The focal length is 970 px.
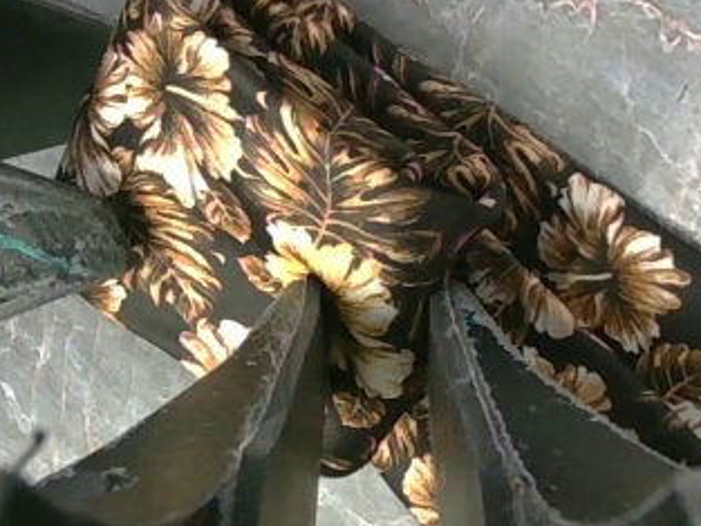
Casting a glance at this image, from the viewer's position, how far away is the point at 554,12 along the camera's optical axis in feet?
0.493

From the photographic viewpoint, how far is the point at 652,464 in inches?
3.17

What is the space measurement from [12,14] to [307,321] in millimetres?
113

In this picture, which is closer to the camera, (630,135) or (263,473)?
(263,473)

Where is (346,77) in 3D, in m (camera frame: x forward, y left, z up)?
(0.160, 0.001, 0.031)

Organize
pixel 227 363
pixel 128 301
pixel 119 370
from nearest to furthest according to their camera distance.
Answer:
pixel 227 363 < pixel 128 301 < pixel 119 370

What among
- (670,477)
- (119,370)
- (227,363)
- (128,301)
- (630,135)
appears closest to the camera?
(670,477)

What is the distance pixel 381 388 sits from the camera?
0.479ft

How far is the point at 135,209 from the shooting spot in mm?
158

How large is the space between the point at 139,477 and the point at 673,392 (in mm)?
88

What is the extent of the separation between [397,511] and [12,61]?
0.396ft

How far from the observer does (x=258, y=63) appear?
143mm

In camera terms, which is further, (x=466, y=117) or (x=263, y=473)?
(x=466, y=117)

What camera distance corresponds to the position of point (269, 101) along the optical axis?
0.455 ft

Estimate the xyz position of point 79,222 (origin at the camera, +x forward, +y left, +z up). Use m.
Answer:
(0.152, 0.042, 0.006)

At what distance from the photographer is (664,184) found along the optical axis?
140 mm

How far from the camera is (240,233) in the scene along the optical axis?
0.145 m

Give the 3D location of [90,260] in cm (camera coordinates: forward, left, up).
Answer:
(15.6, 4.1, 0.1)

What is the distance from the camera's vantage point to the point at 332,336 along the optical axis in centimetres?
14.4

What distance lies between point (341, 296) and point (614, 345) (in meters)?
0.041
